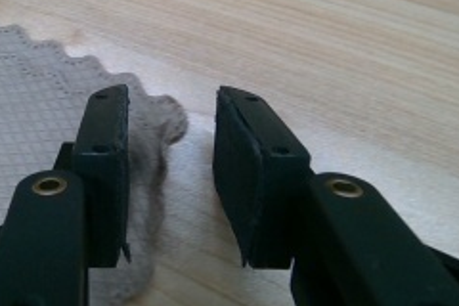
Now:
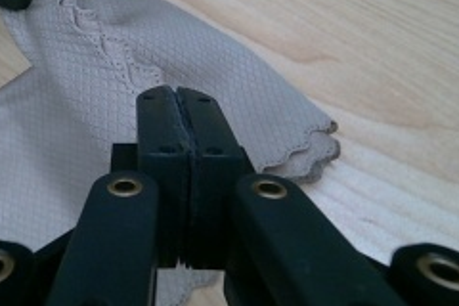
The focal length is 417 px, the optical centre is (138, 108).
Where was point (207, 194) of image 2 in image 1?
on the gripper
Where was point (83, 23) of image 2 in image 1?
moved
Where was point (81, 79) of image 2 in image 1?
moved
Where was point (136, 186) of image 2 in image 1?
on the gripper
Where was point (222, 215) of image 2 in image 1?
on the gripper
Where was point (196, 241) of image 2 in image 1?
on the gripper
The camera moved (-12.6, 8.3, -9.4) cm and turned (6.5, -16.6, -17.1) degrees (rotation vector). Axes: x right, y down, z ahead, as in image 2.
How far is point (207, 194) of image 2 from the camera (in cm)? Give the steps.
In image 1: it moves with the camera, so can't triangulate
Depth by eye ≈ 7.7 cm
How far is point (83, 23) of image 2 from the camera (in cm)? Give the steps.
In image 1: it moved, so can't triangulate
Depth by eye ≈ 15.3 cm
